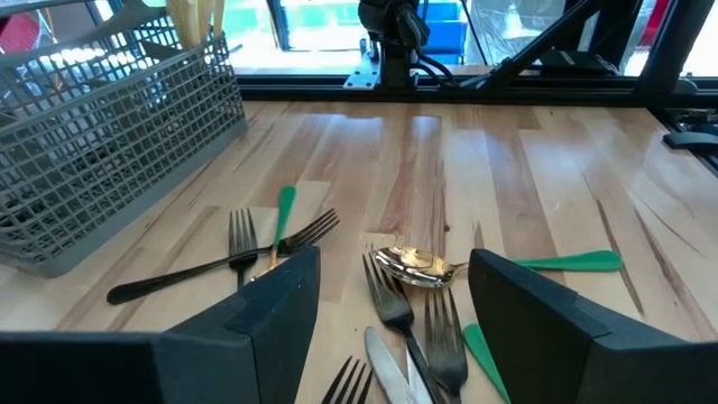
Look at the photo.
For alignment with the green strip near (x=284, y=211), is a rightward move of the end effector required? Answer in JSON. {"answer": false}
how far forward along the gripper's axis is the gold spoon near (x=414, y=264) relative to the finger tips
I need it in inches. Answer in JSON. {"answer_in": 6.3}
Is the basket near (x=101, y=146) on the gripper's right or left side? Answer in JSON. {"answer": "left"}
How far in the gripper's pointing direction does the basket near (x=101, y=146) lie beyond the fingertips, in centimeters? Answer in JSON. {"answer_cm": 24.3}
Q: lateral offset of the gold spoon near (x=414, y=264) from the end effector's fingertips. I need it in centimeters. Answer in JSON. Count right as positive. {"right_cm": 3.1}
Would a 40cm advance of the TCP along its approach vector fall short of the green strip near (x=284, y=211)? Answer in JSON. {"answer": false}
